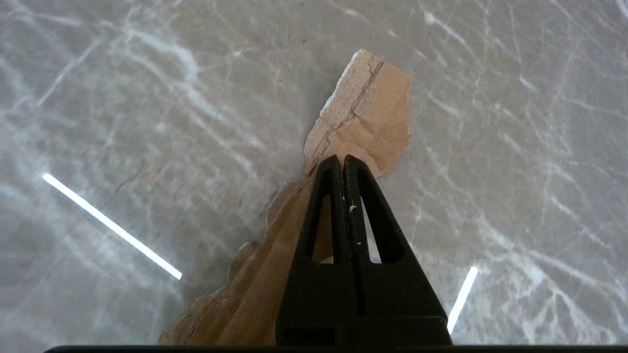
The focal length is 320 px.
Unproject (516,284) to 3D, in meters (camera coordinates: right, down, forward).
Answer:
(0.083, 0.044, 0.130)

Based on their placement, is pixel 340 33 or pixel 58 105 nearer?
pixel 58 105

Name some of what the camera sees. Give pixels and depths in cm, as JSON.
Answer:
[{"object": "torn brown cardboard scrap", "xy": [363, 112], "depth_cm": 12.5}]

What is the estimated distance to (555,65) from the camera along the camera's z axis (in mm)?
173

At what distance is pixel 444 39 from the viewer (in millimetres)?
155

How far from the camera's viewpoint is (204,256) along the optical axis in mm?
102

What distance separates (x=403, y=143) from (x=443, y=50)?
0.059 meters

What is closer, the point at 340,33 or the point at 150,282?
the point at 150,282

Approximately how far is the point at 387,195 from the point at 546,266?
8.0 cm

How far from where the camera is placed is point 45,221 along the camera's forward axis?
0.306 ft

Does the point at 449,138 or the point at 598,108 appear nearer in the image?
the point at 449,138

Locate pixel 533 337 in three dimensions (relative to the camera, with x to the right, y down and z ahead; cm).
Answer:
(8.7, 6.4, 12.6)

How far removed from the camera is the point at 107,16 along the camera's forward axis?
0.375ft

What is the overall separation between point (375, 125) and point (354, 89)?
0.054ft

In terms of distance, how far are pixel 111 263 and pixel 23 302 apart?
22 mm

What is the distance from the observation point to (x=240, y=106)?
0.390ft

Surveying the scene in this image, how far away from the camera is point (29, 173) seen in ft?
0.313

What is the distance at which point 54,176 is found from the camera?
9.7 centimetres
